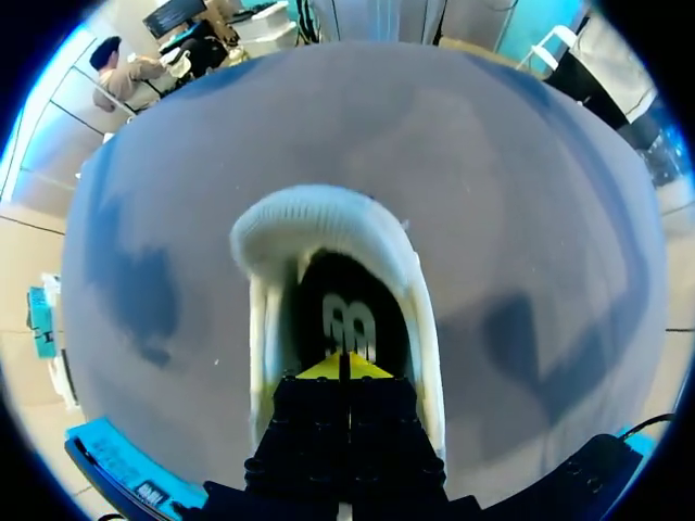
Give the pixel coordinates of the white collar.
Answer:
(327,211)

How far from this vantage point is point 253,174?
18.2cm

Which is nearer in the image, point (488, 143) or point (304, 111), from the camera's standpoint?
point (488, 143)

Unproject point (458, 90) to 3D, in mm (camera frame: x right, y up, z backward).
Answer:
(124, 193, -175)

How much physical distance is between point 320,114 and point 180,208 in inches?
6.70

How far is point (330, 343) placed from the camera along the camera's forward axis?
0.386ft

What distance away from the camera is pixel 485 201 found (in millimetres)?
160

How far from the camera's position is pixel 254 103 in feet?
0.64

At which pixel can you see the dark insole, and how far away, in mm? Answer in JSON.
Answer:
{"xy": [348, 309], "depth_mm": 113}

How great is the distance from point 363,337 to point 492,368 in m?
0.12

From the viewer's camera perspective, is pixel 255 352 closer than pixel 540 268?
Yes

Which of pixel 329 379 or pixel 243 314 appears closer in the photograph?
pixel 329 379

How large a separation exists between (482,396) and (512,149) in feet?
0.76

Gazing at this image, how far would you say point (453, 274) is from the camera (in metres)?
0.16

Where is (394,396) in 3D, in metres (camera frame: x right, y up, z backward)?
(0.018, -0.048, -0.073)

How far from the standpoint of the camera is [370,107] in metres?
0.18

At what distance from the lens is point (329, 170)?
0.575 ft

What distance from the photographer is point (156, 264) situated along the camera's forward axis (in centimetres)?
18.6

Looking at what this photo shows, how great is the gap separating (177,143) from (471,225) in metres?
0.34
